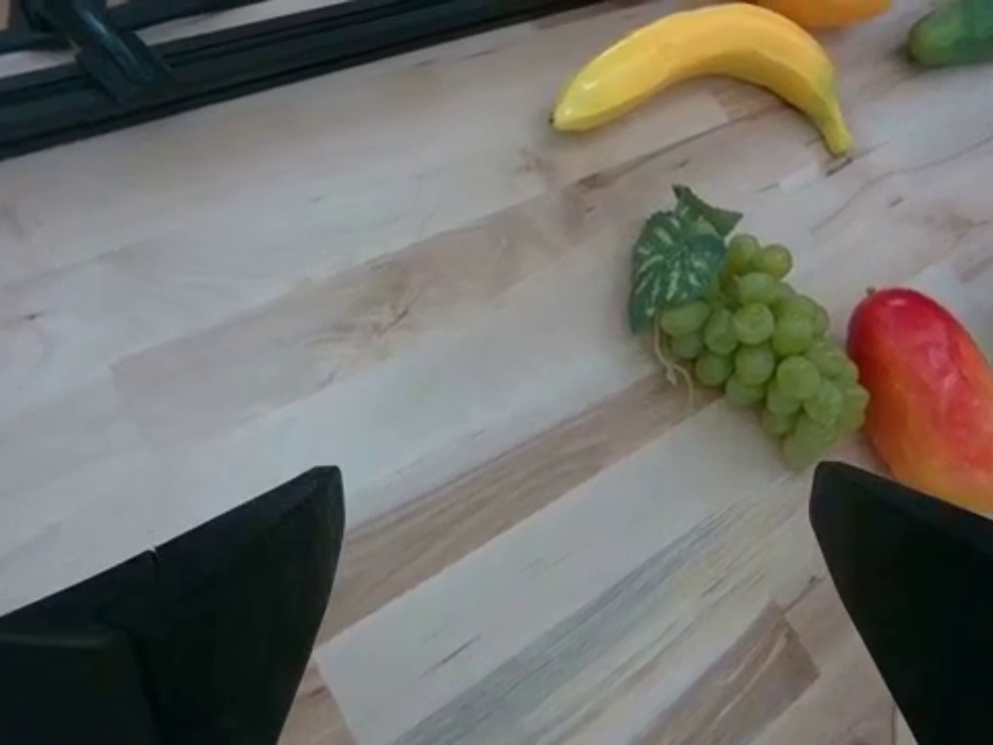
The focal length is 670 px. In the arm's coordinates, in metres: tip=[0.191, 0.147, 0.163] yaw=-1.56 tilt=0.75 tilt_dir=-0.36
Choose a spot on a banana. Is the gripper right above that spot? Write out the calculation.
Banana: pixel (733, 40)
Spot straight below the gripper: (405, 568)
Offset right in the image: about 0.158 m
Offset up in the image: about 0.280 m
Image right, in the arm's axes = (cos(yaw), sin(yaw)) = (cos(-1.56), sin(-1.56)) = (0.011, -1.000)
Image up, in the arm's axes = (-sin(yaw), cos(yaw)) = (1.000, 0.011)
Move = offset right * image right + offset up * image up = 0.158 * (0.011, -1.000) + 0.280 * (1.000, 0.011) = (0.282, -0.155) m
Goal = tip + move = (0.191, 0.147) + (0.282, -0.155) = (0.473, -0.008) m
Distance to move = sqrt(0.282^2 + (-0.155)^2) = 0.322 m
Lined up (within 0.02 m)? 0.322 >= 0.02, so no
